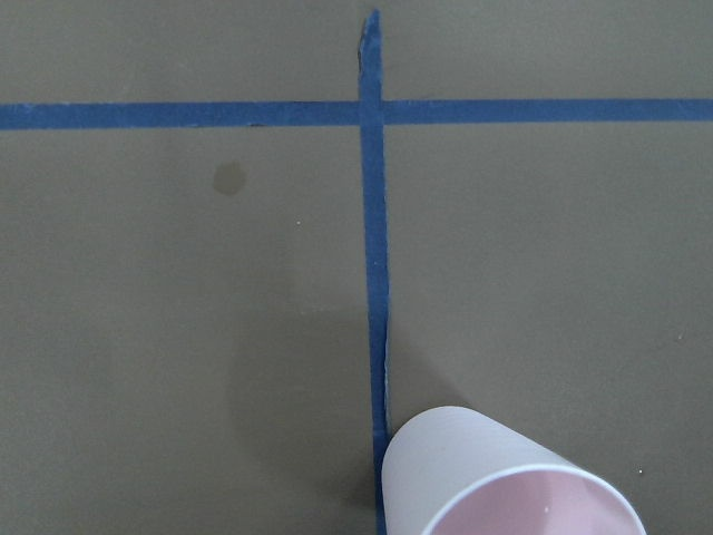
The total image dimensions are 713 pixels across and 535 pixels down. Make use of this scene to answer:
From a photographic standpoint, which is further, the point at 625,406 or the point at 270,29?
the point at 625,406

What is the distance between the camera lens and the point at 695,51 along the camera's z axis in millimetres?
235

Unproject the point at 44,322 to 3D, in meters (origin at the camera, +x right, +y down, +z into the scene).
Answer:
(-0.125, 0.021, 0.206)

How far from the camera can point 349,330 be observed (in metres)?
0.22

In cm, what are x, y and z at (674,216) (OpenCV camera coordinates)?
(14.7, -2.5, 23.9)

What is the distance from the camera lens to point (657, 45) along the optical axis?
9.17 inches

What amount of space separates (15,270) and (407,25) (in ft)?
0.61

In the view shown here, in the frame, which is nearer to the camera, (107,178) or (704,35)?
(107,178)

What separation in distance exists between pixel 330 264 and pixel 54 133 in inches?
4.73

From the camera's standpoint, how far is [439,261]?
0.23 m

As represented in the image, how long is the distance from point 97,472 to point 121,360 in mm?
48

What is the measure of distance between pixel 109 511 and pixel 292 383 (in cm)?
9.1

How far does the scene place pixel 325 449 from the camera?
22.4 cm

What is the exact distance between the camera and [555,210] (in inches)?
9.10

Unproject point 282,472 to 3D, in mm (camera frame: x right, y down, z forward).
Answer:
(-32, 86, 223)

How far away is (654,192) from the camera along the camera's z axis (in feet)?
0.78

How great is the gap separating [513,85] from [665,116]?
74 millimetres

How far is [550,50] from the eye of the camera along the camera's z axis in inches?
8.92

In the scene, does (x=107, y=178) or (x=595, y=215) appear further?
(x=595, y=215)

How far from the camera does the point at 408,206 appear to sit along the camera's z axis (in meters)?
0.22

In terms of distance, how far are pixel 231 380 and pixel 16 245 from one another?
100mm
